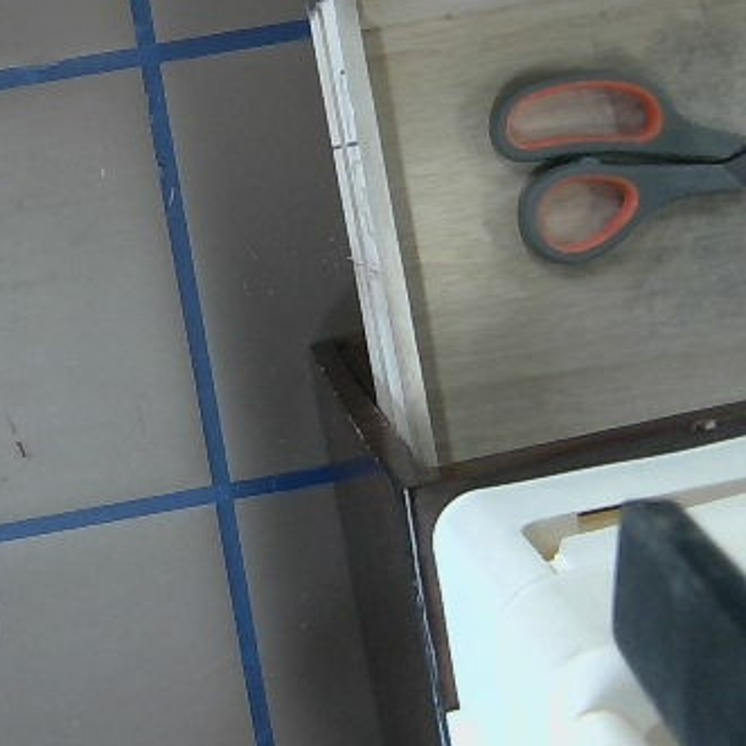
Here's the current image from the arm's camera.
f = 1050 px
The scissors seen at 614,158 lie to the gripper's right.
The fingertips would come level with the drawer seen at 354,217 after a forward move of 260 millimetres.
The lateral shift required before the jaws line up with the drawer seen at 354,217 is 34 millimetres to the right.
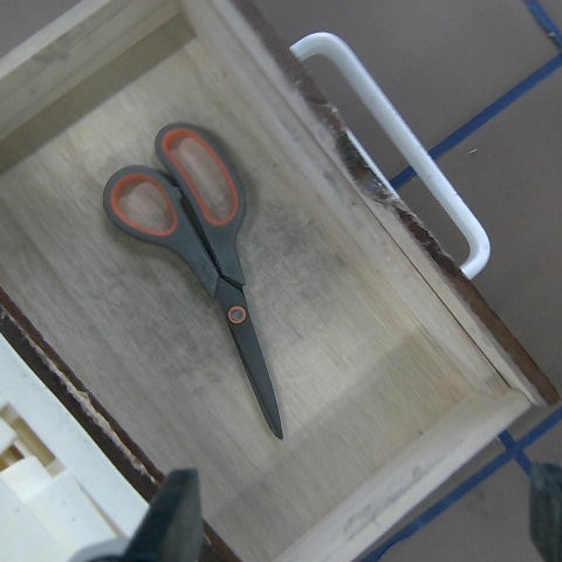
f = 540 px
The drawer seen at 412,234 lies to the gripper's right.
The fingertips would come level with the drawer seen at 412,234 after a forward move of 125 millimetres.
